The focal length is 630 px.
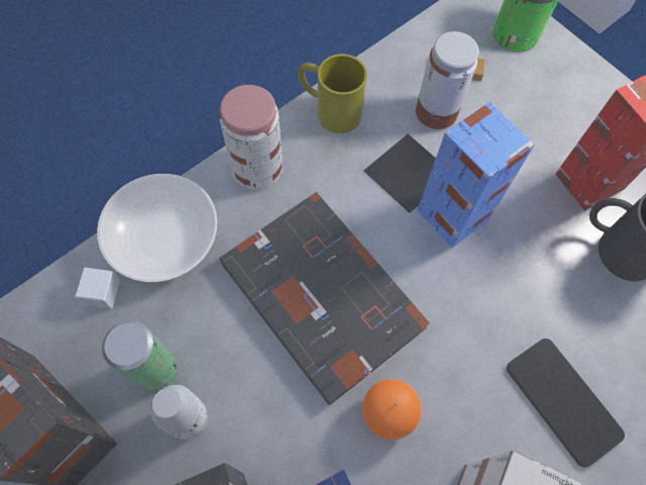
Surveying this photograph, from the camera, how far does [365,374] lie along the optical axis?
0.759 metres

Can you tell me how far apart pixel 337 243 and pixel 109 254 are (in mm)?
295

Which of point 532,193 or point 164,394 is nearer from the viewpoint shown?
point 164,394

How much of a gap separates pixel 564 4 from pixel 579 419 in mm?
1795

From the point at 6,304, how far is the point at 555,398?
702 mm

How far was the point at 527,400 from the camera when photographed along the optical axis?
772 millimetres

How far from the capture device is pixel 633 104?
71.1 cm

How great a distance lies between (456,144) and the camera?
686mm

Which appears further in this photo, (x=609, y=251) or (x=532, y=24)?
(x=532, y=24)

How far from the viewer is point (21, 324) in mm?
798

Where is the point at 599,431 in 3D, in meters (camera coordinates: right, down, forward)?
(0.331, 0.227, 0.750)

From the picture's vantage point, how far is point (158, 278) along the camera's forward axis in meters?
0.798

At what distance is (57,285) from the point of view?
0.819 metres

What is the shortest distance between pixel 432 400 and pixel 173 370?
0.319 m

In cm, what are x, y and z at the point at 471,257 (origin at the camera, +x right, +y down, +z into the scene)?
(20.1, 2.0, 84.6)

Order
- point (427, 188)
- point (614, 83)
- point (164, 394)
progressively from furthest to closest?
1. point (614, 83)
2. point (427, 188)
3. point (164, 394)

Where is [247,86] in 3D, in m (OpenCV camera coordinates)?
(-0.092, -0.191, 0.766)

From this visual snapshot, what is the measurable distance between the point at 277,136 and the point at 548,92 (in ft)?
1.458

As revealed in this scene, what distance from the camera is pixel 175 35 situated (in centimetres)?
206.8

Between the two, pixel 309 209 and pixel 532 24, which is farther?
pixel 532 24

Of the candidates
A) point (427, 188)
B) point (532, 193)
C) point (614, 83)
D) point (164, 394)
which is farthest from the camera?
point (614, 83)

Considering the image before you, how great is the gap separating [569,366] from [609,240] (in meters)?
0.175

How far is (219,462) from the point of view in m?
0.737
